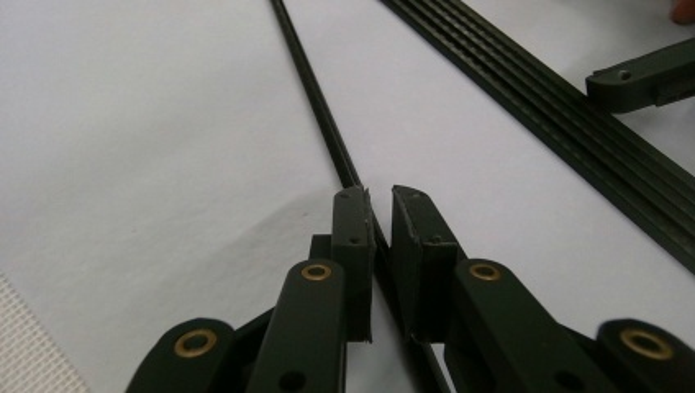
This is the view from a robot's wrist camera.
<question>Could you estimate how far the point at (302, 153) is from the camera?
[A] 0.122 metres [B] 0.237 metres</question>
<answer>A</answer>
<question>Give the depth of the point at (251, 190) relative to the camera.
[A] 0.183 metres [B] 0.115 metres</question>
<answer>B</answer>
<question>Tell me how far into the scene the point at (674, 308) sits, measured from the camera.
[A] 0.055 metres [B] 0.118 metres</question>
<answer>B</answer>
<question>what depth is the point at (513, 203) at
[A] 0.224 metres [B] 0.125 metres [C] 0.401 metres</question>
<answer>B</answer>
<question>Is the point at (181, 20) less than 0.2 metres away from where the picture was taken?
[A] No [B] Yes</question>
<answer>B</answer>
